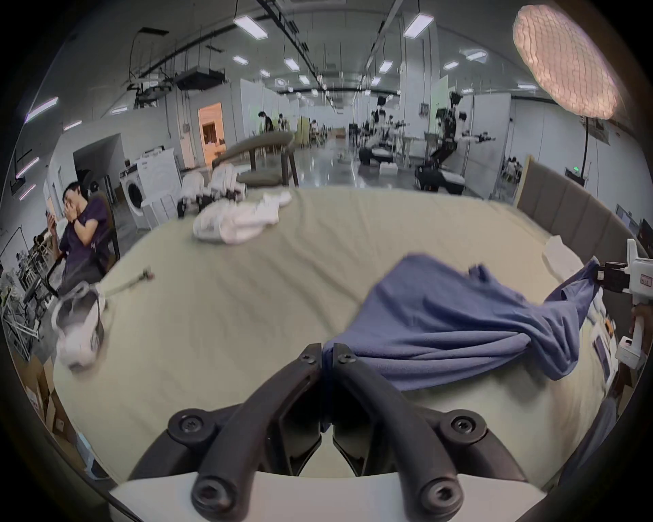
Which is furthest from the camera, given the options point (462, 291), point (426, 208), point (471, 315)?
point (426, 208)

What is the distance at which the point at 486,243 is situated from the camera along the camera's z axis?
49.4 centimetres

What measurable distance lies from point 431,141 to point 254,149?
302.9 centimetres

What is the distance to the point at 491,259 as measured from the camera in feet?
1.406

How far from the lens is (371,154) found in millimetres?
3404

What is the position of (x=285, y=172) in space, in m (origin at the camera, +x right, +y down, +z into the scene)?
(-0.267, -0.577, 1.140)

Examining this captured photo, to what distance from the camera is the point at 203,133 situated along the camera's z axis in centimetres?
504.3

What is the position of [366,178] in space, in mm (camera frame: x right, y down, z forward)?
(651, -1359, 2929)

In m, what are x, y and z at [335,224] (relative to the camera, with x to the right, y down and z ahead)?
(0.025, -0.110, 0.570)

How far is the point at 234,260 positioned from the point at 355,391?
1.457 feet

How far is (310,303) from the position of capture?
1.099ft

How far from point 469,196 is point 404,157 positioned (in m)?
1.659

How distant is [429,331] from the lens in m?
0.264

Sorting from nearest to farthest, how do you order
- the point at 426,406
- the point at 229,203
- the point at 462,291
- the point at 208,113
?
the point at 426,406
the point at 462,291
the point at 229,203
the point at 208,113

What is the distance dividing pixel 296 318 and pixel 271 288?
0.091 meters

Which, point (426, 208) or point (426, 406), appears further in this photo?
point (426, 208)

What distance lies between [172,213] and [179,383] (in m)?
2.330

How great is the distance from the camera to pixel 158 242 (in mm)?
540

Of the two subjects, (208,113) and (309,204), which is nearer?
(309,204)

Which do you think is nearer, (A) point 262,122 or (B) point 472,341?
(B) point 472,341

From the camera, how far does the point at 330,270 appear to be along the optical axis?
40.4 centimetres

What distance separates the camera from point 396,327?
27.1cm

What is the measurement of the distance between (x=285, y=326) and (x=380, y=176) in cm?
327.5
